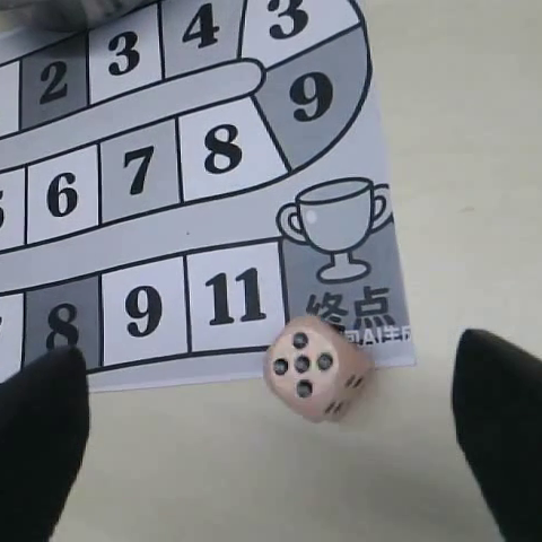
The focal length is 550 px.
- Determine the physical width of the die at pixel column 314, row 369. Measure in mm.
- About 35 mm, judging by the image.
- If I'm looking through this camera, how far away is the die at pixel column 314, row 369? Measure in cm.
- I'd estimate 19.3 cm.
